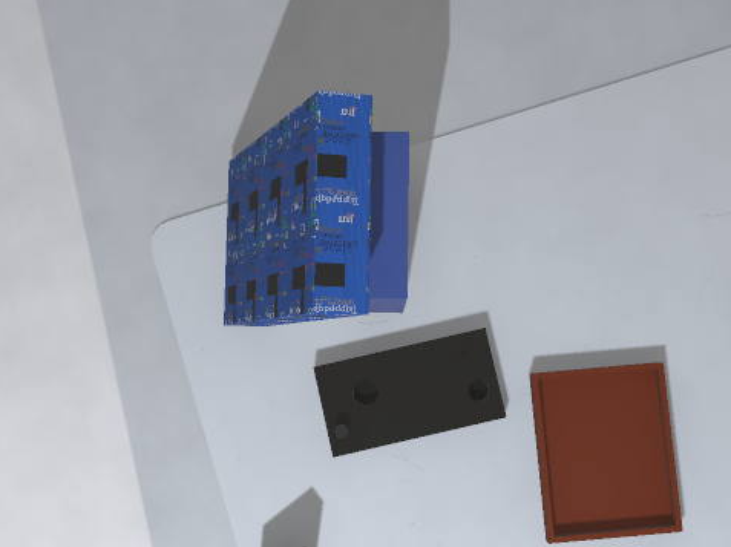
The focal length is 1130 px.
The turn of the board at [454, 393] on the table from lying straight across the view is 13 deg.
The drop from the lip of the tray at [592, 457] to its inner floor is 0.4 in.
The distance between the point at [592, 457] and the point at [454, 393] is 4.1 in.
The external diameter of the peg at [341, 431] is 0.4 in.
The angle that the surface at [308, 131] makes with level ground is 70 deg.
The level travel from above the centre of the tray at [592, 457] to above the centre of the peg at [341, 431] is 7.1 in.
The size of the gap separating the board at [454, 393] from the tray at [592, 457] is 0.8 in.
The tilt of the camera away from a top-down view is 5 deg.
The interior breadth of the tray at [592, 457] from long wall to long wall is 3.2 in.
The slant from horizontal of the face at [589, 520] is 0 deg.
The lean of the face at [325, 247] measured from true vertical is 70 deg.
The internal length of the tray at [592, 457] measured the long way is 4.1 in.
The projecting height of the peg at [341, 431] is 0.4 in.
